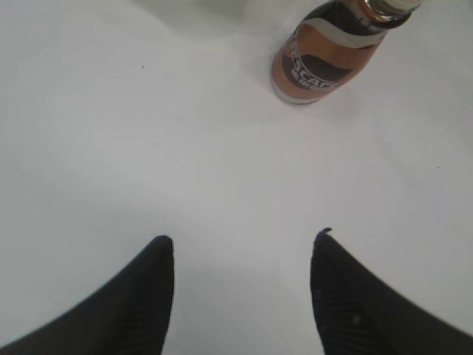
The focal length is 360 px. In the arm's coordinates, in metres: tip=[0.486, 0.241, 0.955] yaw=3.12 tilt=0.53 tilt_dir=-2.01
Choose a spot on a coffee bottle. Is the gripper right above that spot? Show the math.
Coffee bottle: pixel (334, 42)
Where the gripper would land: (187, 227)
Offset right in the picture ≈ 0.082 m
Offset up in the picture ≈ 0.126 m
Picture right, in the arm's axes = (cos(yaw), sin(yaw)) = (cos(3.12), sin(3.12)) = (-1.000, 0.022)
Picture up, in the arm's axes = (-sin(yaw), cos(yaw)) = (-0.022, -1.000)
Move = offset right × picture right + offset up × picture up = 0.082 × (-1.000, 0.022) + 0.126 × (-0.022, -1.000) = (-0.085, -0.124) m
Goal = tip + move = (0.486, 0.241) + (-0.085, -0.124) = (0.401, 0.117) m
Length of the move = √((-0.085)² + (-0.124)²) = 0.150 m
Lined up (within 0.02 m)? 0.150 ≥ 0.02, so no
